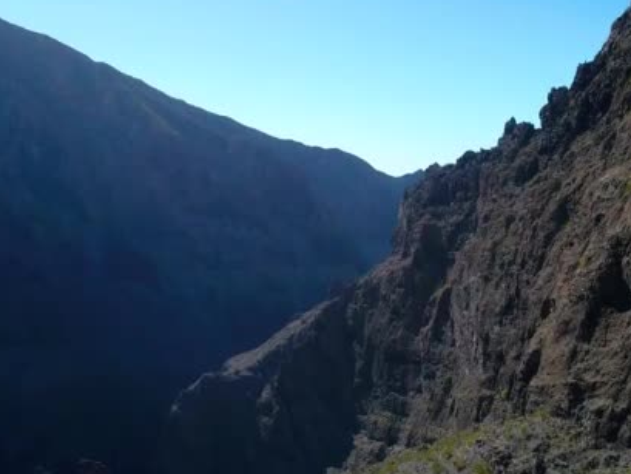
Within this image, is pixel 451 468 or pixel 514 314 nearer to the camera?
pixel 451 468

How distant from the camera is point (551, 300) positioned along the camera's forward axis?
1783 inches

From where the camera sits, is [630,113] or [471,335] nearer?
[630,113]

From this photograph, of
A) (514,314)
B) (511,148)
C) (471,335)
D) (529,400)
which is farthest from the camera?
(511,148)

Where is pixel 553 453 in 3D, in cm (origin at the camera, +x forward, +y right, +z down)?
(3586, 991, 901)

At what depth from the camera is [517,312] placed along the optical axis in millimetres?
51902

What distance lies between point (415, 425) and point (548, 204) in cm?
2127

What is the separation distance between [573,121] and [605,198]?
17647 millimetres

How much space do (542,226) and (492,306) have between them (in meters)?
7.24

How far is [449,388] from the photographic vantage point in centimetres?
6365

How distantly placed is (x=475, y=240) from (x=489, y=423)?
1035 inches

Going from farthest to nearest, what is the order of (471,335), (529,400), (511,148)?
1. (511,148)
2. (471,335)
3. (529,400)

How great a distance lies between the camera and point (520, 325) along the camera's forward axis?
49.8 m

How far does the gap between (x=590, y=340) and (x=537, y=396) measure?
431 cm

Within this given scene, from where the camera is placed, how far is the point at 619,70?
179 feet

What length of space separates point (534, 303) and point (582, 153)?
454 inches

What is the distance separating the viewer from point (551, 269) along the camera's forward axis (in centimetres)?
4797

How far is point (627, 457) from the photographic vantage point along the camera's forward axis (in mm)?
32000

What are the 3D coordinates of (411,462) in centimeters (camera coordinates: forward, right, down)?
(5044, 559, 1312)

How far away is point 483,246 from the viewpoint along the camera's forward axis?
214 feet

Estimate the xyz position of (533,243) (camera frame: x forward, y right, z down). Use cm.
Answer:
(5279, 1333, 38)

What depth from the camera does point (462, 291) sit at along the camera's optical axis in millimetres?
68261
